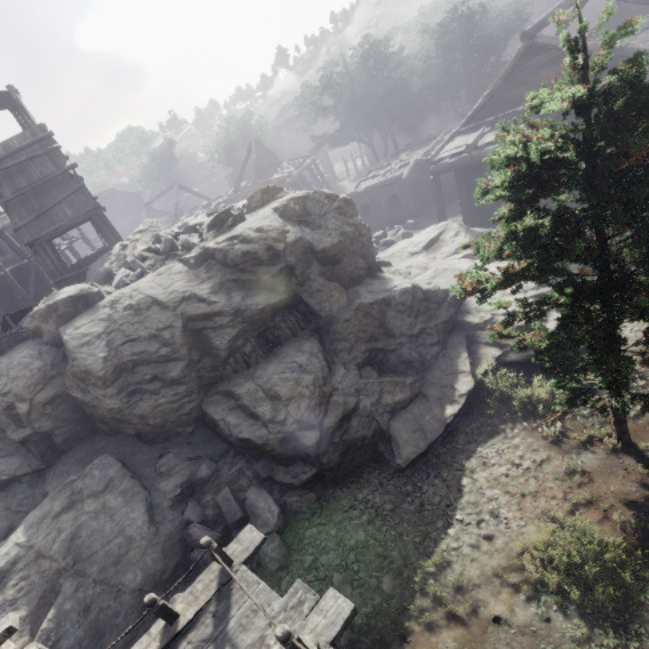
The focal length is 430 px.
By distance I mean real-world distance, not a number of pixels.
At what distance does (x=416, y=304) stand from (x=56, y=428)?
38.8 feet

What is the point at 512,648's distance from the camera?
274 inches

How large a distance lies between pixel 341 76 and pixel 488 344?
3871cm

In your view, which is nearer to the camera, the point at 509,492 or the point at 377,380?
the point at 509,492

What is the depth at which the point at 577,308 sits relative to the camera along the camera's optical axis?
25.1 feet

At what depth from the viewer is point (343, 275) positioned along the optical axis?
1436 centimetres

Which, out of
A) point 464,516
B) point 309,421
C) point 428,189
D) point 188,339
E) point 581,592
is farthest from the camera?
point 428,189

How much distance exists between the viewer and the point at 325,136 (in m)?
45.2

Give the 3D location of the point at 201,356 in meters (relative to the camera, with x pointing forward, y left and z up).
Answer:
(12.25, 3.64, -0.96)

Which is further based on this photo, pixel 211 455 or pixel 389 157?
pixel 389 157

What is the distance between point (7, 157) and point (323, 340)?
16.2 meters

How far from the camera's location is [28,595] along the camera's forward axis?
27.9 ft

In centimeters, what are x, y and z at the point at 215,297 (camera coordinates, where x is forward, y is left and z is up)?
(1215, 319, 75)

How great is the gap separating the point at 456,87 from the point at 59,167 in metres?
33.7

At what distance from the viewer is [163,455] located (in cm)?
1206

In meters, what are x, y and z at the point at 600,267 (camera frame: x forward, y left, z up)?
(7.42, -4.42, 0.90)

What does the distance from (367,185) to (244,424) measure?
2386 cm

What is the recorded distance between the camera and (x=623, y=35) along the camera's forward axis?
259 inches

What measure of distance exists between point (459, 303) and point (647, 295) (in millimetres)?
8296

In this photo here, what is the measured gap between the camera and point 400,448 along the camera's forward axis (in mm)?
10920

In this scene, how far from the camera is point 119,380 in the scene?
11501 millimetres

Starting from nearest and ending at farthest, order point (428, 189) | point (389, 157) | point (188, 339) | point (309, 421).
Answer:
point (309, 421), point (188, 339), point (428, 189), point (389, 157)
